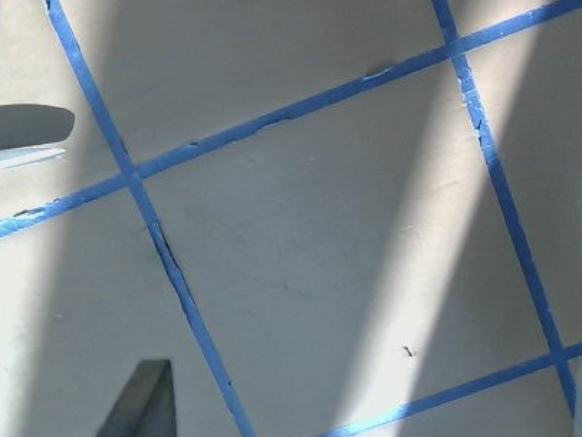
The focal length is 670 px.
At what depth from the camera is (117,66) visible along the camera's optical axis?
0.453 m

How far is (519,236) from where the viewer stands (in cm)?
46.3

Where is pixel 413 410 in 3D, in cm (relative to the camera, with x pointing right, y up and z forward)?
(9.1, -14.2, 49.8)

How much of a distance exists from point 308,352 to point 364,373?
0.144 feet

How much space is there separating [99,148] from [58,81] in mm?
52

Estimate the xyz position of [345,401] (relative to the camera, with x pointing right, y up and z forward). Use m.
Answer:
(0.041, -0.135, 0.499)

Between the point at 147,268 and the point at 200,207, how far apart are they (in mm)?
59

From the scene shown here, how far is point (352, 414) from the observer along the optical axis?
0.501 m

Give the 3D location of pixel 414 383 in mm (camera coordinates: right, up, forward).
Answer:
(91, -121, 493)

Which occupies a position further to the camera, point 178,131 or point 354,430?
point 354,430

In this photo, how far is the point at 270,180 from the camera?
46.4 cm

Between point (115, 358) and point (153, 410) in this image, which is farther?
point (115, 358)

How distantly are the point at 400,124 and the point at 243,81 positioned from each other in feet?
0.358

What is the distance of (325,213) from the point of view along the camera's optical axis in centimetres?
46.7

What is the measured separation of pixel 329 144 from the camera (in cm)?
45.6

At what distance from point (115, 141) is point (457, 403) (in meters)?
0.309

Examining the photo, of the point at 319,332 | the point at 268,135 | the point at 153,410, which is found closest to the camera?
the point at 153,410

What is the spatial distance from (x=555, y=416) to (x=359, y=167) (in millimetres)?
238

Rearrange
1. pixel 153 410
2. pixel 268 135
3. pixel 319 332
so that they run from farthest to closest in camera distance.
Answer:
pixel 319 332
pixel 268 135
pixel 153 410

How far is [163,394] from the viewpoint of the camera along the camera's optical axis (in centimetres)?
13.7

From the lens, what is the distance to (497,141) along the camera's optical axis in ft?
1.472

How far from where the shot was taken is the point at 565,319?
47.5cm
